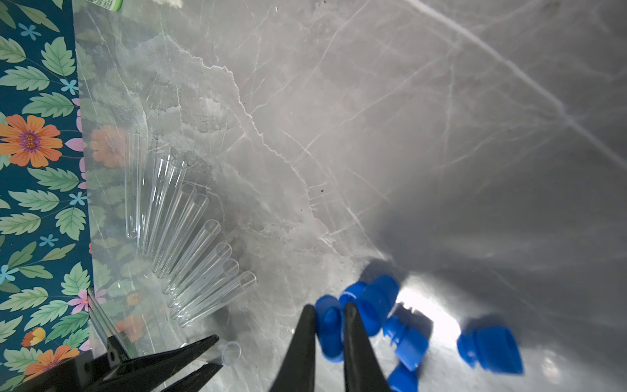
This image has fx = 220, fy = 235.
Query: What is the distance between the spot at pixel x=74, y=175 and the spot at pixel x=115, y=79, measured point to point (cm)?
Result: 34.2 centimeters
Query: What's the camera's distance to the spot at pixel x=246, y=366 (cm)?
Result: 20.2 centimeters
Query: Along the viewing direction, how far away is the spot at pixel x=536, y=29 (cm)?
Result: 8.4 centimeters
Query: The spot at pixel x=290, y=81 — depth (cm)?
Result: 15.2 centimeters
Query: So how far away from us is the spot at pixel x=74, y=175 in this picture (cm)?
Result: 52.6 centimeters
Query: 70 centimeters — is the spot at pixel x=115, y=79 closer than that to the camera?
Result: yep
